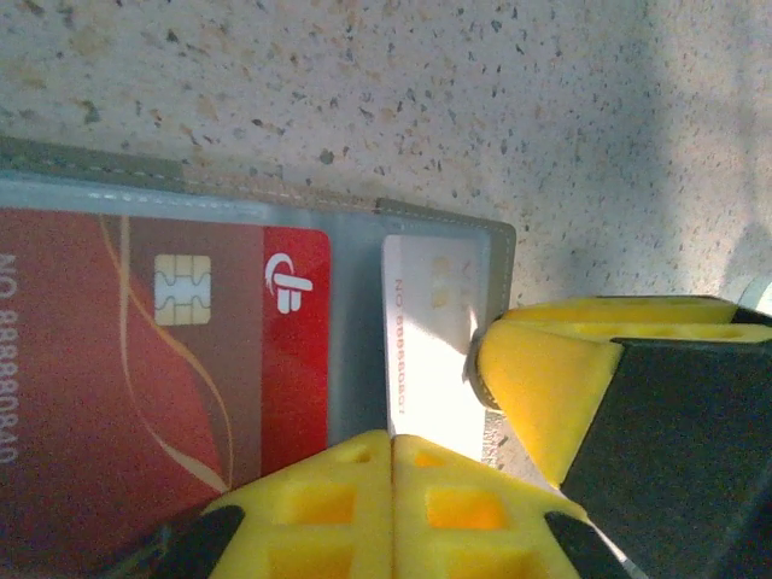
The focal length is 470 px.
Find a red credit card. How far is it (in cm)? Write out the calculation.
Position in the image: (164, 340)
Edges: (165, 220), (165, 521)
Size in the image = 521 - 220 = 301 px
Actual size ≈ 4.7 cm
Depth = focal length × actual size / size in the image = 470 × 4.7 / 301 = 7.3 cm
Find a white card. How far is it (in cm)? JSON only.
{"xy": [432, 274], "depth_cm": 11.1}
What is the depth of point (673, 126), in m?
0.212
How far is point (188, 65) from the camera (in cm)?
8.7
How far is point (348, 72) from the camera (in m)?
0.107
